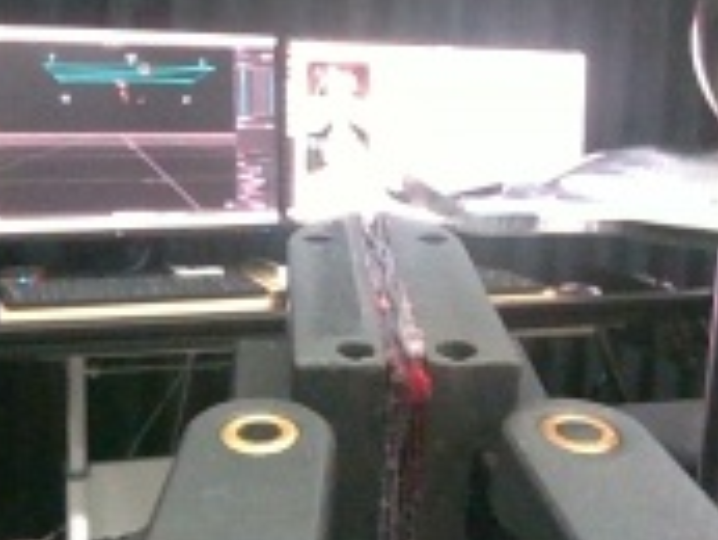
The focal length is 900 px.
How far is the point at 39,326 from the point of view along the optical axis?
1.023m

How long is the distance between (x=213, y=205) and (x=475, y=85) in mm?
539

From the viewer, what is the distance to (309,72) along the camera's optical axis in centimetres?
164.7

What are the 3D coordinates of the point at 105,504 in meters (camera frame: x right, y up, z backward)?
(-0.464, -0.428, -1.615)

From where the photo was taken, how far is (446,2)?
2.166 metres

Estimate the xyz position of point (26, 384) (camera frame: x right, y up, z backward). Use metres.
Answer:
(-0.700, -0.240, -1.846)

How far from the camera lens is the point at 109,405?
1.807 m

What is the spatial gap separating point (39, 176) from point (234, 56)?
0.404m

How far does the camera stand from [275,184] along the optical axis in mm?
1656

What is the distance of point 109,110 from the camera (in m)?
1.527

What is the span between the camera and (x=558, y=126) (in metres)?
1.761

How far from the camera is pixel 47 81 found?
1.482 m

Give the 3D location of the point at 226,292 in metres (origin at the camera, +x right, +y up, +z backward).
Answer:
(-0.220, -0.037, -1.465)

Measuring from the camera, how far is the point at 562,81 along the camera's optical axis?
1.747 meters

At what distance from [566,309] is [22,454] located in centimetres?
117.5

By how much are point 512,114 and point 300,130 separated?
15.97 inches
